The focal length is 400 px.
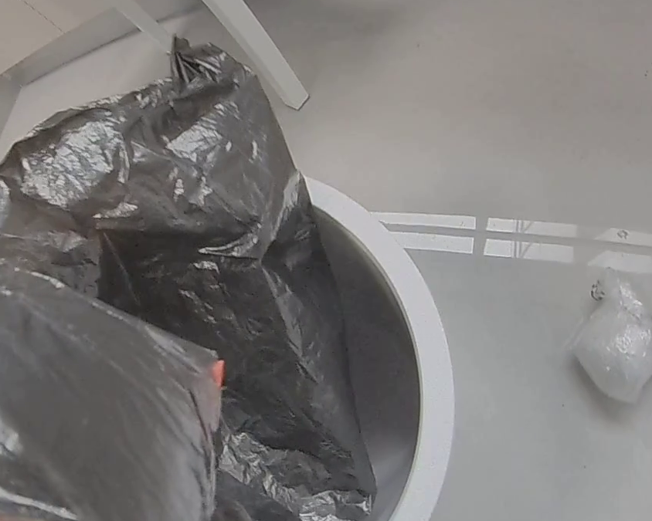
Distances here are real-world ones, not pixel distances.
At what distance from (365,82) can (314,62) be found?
0.087m

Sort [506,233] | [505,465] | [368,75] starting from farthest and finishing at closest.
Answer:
1. [368,75]
2. [506,233]
3. [505,465]

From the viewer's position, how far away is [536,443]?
325 millimetres

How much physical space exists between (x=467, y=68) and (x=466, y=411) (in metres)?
0.371

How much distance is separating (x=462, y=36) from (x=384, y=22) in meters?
0.109

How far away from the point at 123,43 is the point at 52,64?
29.1cm

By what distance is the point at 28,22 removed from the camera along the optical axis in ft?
2.050

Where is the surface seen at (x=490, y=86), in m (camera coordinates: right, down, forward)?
(0.195, -0.193, 0.447)

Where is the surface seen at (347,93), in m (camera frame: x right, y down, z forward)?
(0.034, -0.211, 0.506)

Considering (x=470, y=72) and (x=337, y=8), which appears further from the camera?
(x=337, y=8)

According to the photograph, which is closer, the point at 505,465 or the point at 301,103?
the point at 505,465

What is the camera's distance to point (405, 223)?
0.431 metres

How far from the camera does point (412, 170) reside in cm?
44.5

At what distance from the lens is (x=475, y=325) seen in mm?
380

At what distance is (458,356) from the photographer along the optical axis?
376mm

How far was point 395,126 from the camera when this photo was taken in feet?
1.538

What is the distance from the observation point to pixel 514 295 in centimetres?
37.8

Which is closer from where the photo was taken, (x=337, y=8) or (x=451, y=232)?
(x=451, y=232)

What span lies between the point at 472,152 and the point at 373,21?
24.9 centimetres

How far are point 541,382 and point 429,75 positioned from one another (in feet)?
1.155

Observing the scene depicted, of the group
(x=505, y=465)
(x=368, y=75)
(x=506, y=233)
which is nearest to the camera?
(x=505, y=465)

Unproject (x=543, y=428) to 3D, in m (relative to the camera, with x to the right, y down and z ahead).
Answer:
(0.196, 0.137, 0.329)

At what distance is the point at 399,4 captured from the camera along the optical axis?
53.0cm
